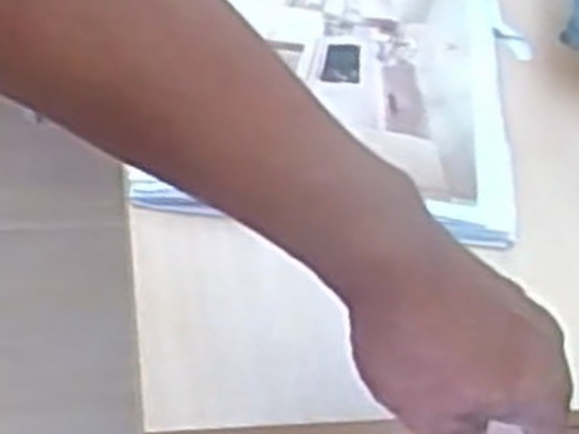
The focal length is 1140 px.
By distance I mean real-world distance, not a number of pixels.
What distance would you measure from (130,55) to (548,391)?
0.220m

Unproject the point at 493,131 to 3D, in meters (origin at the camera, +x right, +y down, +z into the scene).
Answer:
(0.120, -0.051, 0.694)

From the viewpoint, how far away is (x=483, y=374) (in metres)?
0.448

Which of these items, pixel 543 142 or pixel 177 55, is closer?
pixel 177 55

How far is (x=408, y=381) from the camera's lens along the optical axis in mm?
450

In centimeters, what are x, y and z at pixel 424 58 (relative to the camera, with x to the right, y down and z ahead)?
(8.3, -9.9, 72.3)

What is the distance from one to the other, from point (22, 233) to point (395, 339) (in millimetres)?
1274

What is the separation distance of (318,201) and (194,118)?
56 mm

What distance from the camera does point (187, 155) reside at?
39.4 centimetres

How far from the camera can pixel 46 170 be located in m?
1.698

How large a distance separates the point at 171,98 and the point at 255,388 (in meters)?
0.242

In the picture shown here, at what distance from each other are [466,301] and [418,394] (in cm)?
4.1

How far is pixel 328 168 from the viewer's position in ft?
1.325

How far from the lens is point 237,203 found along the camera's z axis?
1.354ft

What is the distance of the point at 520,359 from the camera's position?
1.506 feet

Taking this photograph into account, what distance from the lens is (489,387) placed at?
450 mm

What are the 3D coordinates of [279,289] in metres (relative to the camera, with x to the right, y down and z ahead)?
(-0.006, 0.039, 0.613)

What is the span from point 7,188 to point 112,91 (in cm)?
135.9

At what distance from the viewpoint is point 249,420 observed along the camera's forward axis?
1.866ft
